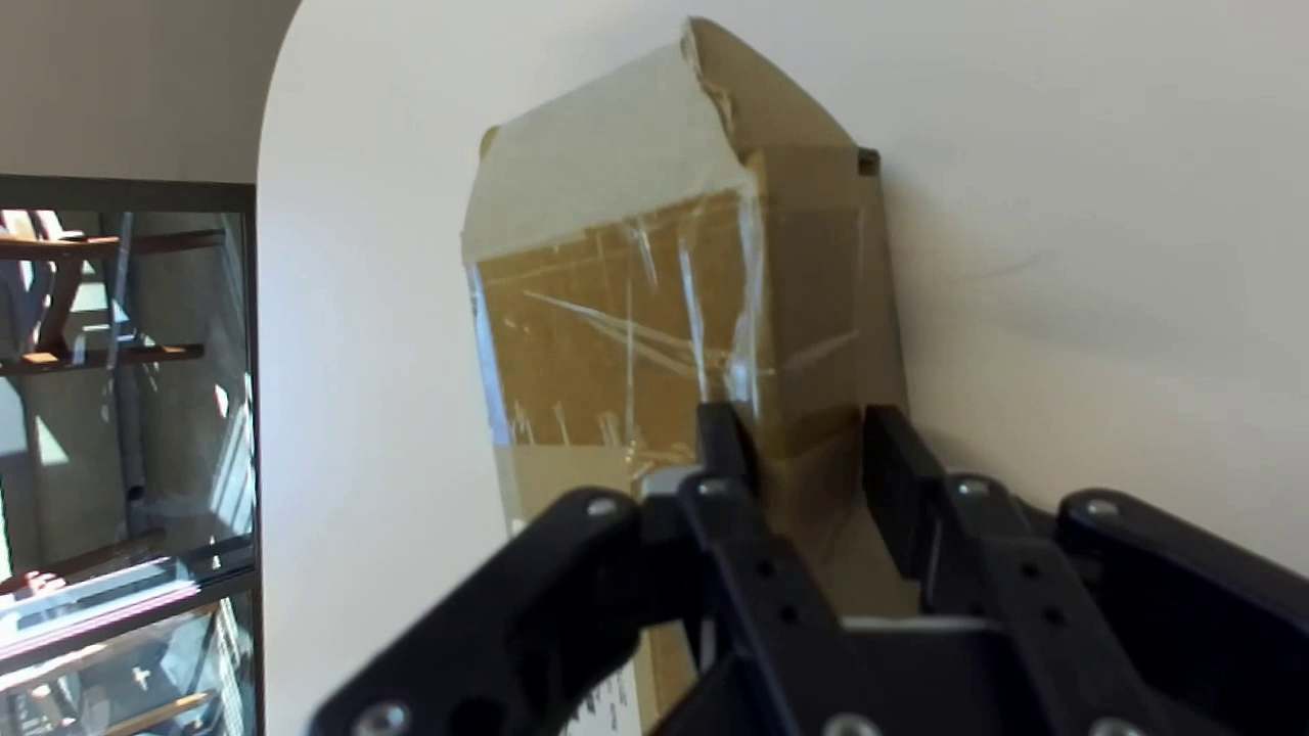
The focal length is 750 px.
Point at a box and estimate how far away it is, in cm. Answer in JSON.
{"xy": [679, 264], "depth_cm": 17.0}
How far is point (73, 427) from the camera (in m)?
3.160
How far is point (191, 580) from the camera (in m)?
2.838
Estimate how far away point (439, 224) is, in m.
0.330
